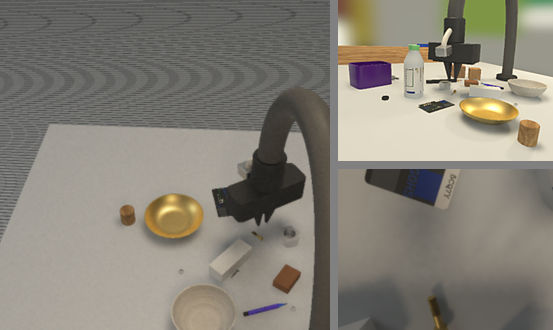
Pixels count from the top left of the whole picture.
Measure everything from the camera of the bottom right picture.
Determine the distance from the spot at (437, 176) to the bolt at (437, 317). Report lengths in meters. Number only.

0.088

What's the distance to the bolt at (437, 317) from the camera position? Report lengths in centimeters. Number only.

11.9

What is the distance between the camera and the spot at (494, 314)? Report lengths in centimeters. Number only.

12.5

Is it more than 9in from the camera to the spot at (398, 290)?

Nope

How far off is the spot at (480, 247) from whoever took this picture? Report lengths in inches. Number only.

4.7

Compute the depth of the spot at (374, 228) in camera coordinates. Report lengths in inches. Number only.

4.7

